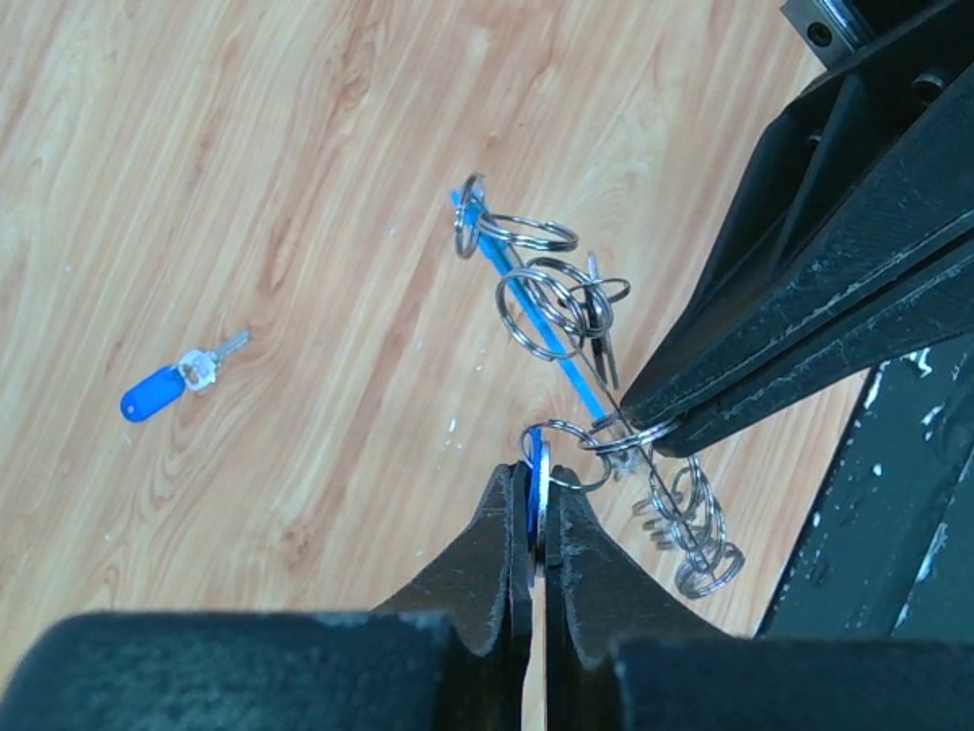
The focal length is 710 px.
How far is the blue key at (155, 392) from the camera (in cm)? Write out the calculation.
True size: about 4.8 cm
Opposite edges: (122, 414), (181, 375)
Size in the image = sqrt((181 - 122)^2 + (414 - 375)^2) = 71 px
Distance = focal length * true size / size in the image = 710 * 4.8 / 71 = 48.0 cm
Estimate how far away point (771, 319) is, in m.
0.123
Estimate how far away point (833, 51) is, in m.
0.151
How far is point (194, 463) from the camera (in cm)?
45.3
